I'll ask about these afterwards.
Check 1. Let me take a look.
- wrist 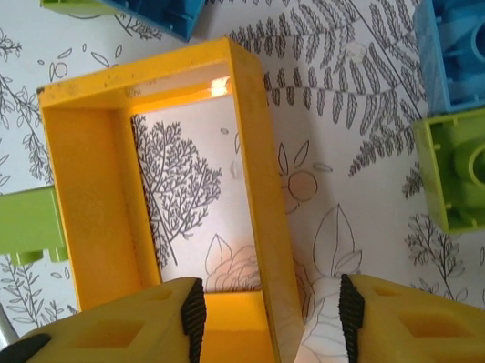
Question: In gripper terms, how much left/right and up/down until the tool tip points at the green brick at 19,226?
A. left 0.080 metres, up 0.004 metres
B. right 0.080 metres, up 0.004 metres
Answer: A

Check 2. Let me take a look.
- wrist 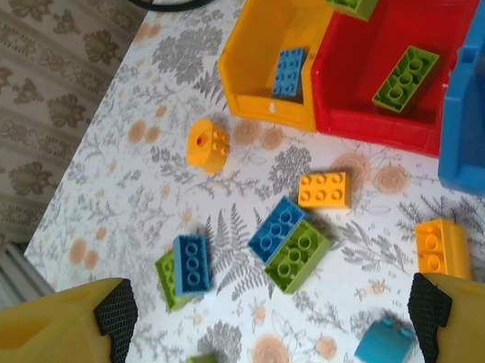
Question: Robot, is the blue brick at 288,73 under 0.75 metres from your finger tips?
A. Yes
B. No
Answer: A

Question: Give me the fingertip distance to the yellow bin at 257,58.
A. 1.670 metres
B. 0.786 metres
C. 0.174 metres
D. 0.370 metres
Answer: D

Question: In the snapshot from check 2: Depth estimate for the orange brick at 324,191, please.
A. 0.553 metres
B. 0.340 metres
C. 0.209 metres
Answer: B

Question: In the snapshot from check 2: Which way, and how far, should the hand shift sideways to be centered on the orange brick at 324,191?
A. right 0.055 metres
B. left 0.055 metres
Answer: A

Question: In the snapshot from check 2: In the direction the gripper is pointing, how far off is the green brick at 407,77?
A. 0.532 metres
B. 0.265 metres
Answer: B

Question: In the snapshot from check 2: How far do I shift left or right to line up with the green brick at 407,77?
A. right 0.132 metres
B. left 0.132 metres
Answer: A

